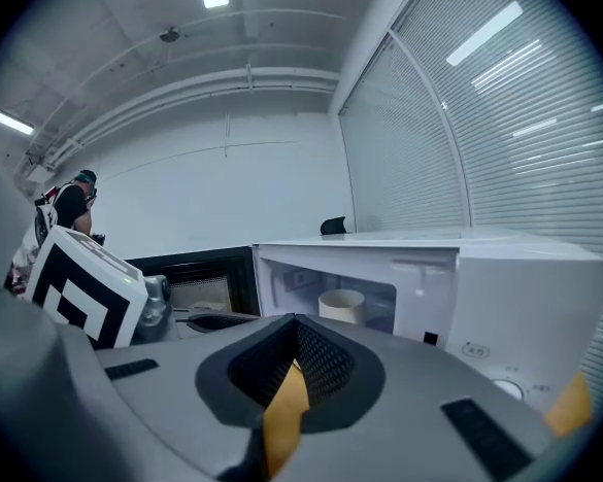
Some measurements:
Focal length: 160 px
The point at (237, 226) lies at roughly 1.7 meters from the camera.
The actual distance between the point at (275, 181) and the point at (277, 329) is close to 1.9 meters.
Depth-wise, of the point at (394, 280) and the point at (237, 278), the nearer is the point at (394, 280).
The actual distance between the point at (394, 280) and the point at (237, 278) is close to 0.3 meters.
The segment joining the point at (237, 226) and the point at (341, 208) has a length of 1.3 meters.
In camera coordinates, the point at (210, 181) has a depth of 1.7 meters.
